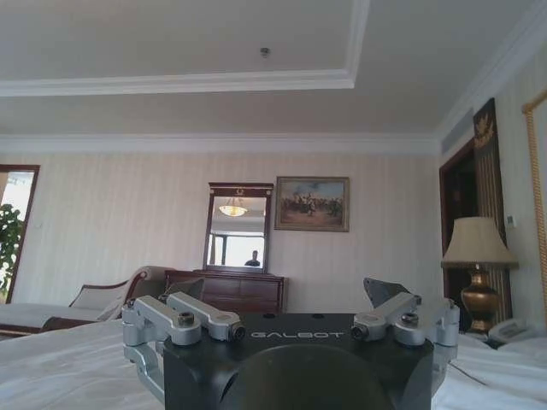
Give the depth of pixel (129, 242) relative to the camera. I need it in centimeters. 371
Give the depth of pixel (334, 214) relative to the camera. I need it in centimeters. 348
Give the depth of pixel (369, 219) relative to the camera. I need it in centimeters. 343
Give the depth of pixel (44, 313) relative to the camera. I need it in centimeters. 313
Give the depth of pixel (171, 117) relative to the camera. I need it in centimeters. 347
